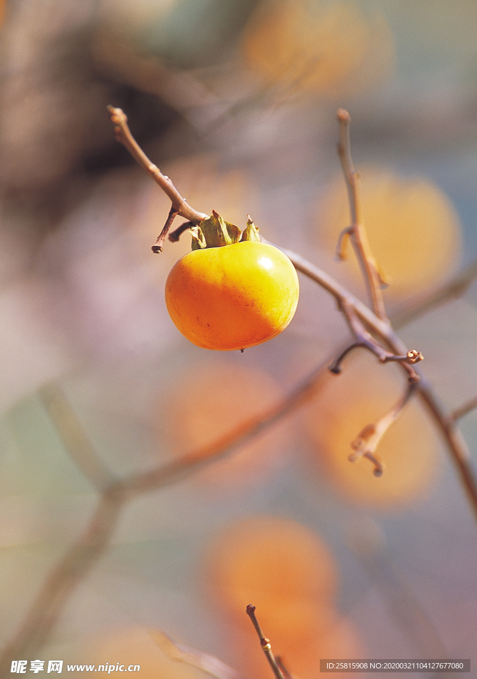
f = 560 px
Quick one: is the persimmon fruit near (231,292) under 4 centimetres wide? Write 1 for yes and 0 for no.
Answer: 0
From the image, estimate how long the green calyx near (221,233) really is.
Answer: 3.0 centimetres
distance camera the persimmon fruit near (231,292)
Answer: 22.8 centimetres
